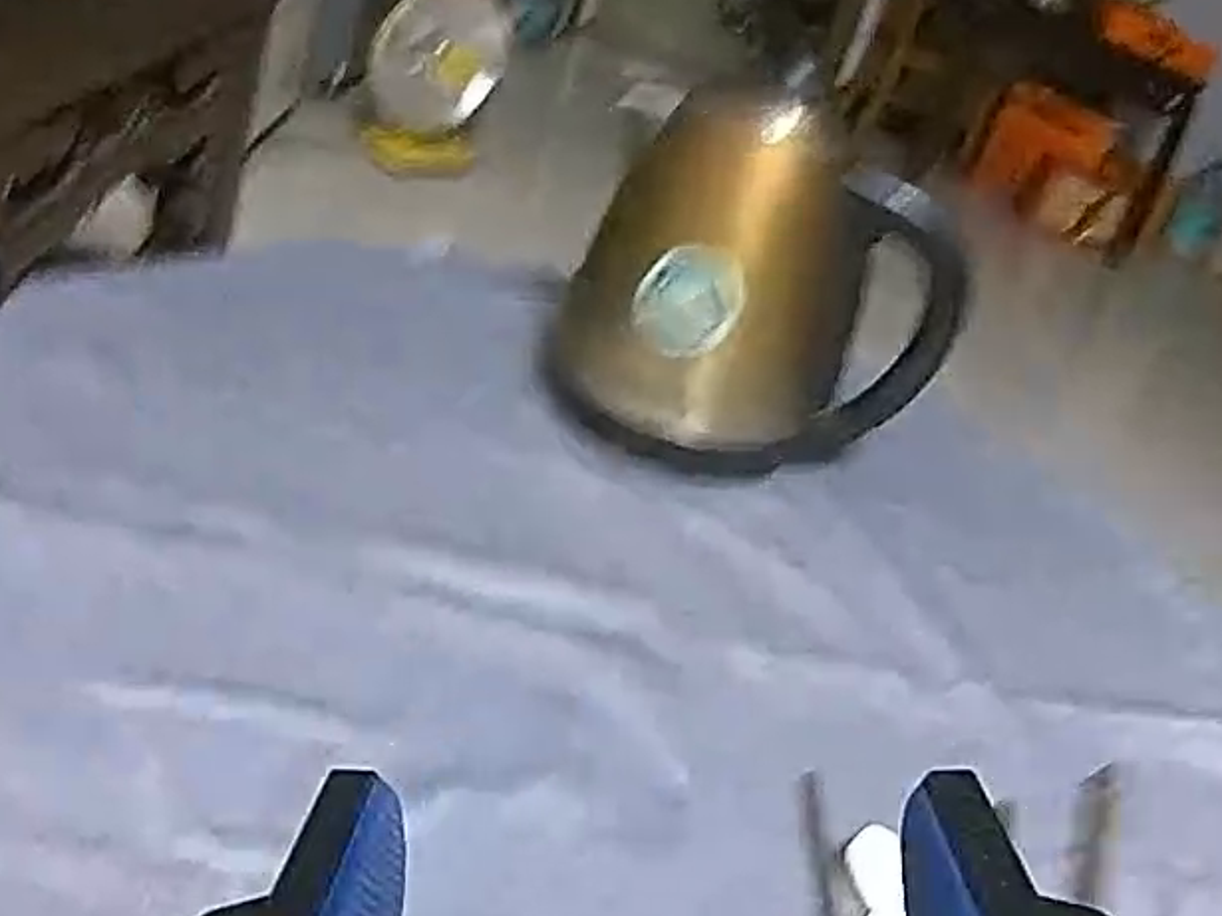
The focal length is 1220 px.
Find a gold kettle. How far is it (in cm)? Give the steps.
Pixel: (704, 330)
Edges: (609, 438), (876, 172)
Span in the image = √((876 - 609)² + (438 - 172)²) = 377 px
Physical span ≈ 20.4 cm
Distance from the camera = focal length · physical span / span in the image = 1220 · 20.4 / 377 = 66.0 cm
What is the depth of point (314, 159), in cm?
250.5
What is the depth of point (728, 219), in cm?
61.7
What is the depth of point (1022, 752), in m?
0.550
